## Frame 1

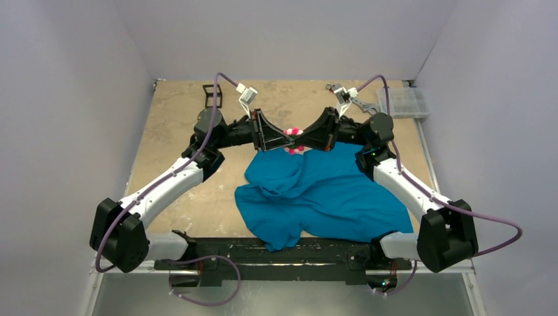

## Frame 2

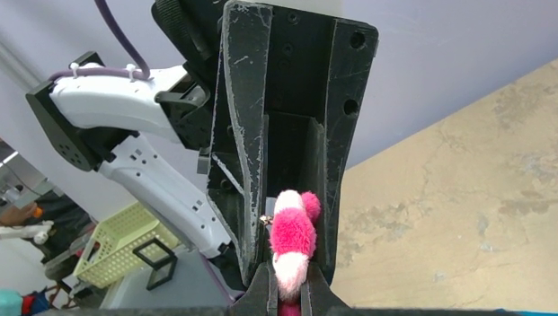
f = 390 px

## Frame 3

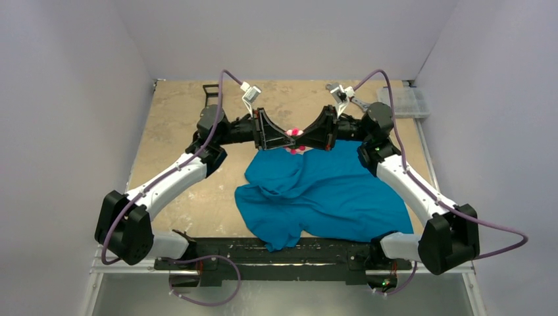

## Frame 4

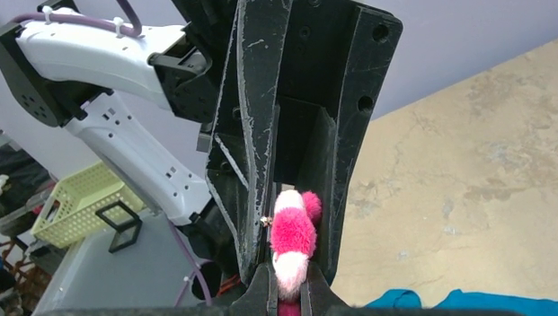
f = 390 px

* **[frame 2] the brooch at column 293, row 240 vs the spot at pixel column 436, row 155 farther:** The spot at pixel column 436, row 155.
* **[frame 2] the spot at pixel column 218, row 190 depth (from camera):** 8.2 inches.
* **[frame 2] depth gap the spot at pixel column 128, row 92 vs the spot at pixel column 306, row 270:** 10.5 inches.
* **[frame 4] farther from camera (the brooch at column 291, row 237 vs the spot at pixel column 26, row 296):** The spot at pixel column 26, row 296.
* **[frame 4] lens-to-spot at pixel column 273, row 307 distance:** 3.7 inches.
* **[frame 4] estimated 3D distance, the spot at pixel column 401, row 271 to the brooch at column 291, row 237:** 16.4 inches.
